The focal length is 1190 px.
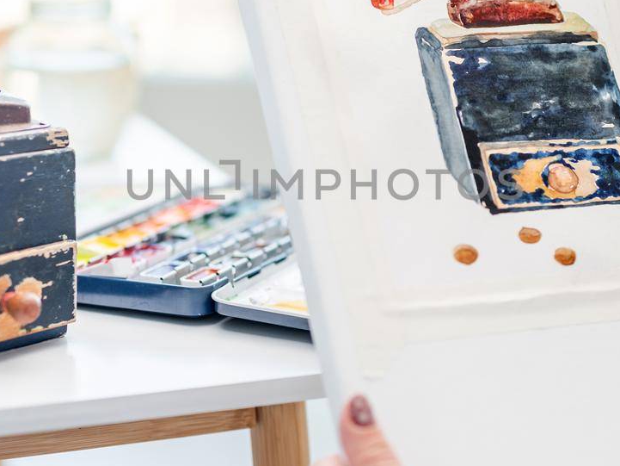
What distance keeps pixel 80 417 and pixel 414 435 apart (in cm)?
20

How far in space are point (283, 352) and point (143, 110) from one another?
1.77 meters

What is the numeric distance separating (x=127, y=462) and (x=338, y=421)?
1.57 m

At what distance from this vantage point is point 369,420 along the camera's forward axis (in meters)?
0.63

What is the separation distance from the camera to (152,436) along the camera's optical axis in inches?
30.4

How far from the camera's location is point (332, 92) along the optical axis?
725 mm

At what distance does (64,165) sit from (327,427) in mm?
1587

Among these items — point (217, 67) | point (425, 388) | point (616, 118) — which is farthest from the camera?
point (217, 67)

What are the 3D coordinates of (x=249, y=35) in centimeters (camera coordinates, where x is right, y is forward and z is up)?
(-4, 72, 12)

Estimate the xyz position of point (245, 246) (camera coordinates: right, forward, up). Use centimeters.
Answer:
(-5, 93, -1)

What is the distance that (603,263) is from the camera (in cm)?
74

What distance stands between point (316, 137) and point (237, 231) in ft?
0.90

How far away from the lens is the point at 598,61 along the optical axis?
807 mm

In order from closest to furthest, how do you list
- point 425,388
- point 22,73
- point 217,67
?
point 425,388 < point 22,73 < point 217,67

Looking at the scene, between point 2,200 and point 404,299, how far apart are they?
0.25 meters

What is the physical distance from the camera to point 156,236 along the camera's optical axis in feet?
3.13

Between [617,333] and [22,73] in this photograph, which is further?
[22,73]

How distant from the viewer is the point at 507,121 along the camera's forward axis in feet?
2.53

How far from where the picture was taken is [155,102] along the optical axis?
249cm

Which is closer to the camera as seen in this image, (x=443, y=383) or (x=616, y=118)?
(x=443, y=383)

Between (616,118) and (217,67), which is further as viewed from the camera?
(217,67)

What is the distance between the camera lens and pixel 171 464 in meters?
2.15

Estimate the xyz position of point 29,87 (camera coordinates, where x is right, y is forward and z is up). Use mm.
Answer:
(-290, 1222, 150)
